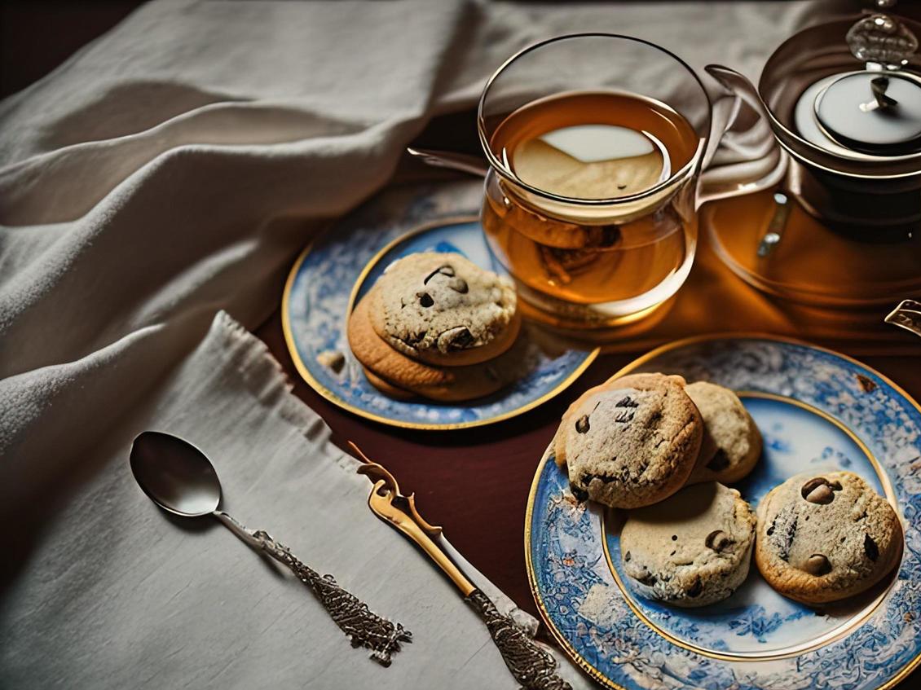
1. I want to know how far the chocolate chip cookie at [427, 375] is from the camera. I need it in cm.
73.2 cm
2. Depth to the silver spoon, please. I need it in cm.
71.3 cm
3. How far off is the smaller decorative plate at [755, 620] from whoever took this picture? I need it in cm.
67.0 cm
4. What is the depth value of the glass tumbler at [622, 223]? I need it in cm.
73.4 cm
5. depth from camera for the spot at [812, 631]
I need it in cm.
66.6 cm
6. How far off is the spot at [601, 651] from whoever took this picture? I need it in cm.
65.9 cm
